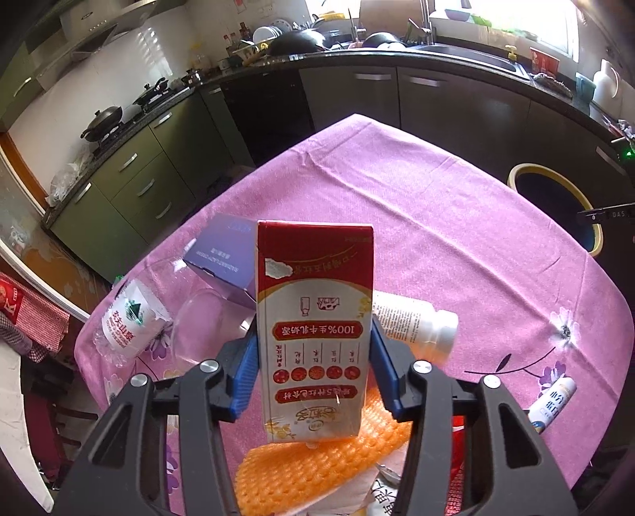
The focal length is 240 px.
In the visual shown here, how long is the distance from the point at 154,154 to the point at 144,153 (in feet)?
0.23

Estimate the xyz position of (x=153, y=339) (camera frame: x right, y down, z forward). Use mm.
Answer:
(-192, 94, 234)

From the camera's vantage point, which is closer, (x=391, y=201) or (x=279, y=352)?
(x=279, y=352)

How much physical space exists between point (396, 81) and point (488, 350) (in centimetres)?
76.6

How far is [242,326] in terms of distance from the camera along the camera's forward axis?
22.1 cm

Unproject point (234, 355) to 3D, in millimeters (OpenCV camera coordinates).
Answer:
(-31, 36, 85)

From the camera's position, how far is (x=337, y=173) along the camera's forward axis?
0.31 meters

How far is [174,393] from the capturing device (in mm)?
64

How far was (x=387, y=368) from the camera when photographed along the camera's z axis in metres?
0.08

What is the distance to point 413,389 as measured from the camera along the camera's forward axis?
0.07 metres

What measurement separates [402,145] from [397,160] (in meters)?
0.04

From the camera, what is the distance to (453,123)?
1.871 ft

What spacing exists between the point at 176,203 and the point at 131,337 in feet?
5.10

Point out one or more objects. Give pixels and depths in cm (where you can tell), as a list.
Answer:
- bin [556,179]
- white bottle [417,324]: 14.3 cm
- purple box [226,254]: 17.0 cm
- pink tablecloth [417,206]: 25.6 cm
- orange foam net [318,457]
- clear water bottle [131,318]

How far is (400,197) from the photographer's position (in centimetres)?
26.9

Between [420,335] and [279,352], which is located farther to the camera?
[420,335]

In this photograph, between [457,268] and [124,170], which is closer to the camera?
[457,268]

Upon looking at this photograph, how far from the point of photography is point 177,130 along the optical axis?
47.92 inches
